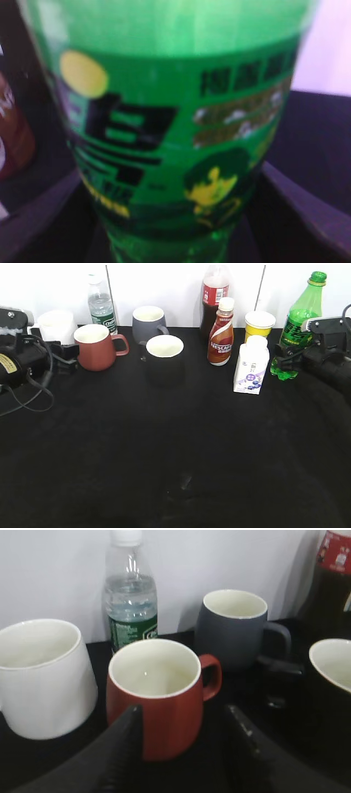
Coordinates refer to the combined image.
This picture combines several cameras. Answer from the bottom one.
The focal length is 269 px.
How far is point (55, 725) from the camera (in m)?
0.242
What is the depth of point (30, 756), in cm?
23.4
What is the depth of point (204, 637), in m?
0.324
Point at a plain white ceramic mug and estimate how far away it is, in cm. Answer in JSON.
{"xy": [44, 676], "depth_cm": 22.1}
